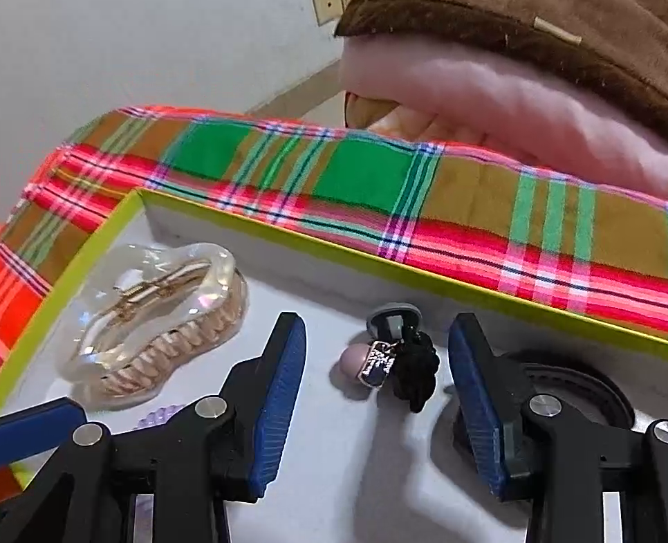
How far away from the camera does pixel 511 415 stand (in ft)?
0.250

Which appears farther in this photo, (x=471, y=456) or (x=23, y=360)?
(x=23, y=360)

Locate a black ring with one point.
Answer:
(578, 388)

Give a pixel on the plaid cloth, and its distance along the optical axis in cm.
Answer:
[516, 225], 18.2 cm

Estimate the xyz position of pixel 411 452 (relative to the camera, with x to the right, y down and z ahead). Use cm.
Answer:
(2.6, 6.6, 14.1)

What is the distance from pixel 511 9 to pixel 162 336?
33.0cm

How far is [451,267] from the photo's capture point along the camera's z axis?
18.0 centimetres

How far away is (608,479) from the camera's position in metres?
0.063

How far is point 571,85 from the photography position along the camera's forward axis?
250 mm

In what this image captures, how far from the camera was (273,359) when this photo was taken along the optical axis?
0.100 m

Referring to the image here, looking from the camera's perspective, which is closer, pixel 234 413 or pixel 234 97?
pixel 234 413

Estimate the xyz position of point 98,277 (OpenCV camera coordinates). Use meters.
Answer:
(-0.101, 0.005, 0.163)

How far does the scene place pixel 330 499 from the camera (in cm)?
13.8

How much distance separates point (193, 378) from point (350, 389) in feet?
0.228

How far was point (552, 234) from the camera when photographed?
0.176 meters

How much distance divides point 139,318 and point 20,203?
24.3cm

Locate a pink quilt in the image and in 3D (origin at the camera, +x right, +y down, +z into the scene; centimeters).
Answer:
(481, 107), at (11.1, -12.2, 28.9)

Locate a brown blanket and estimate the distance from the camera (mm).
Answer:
[619, 17], 259 mm

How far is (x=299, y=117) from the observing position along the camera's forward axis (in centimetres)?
111.8

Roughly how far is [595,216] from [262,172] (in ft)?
0.595

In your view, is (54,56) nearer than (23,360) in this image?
No
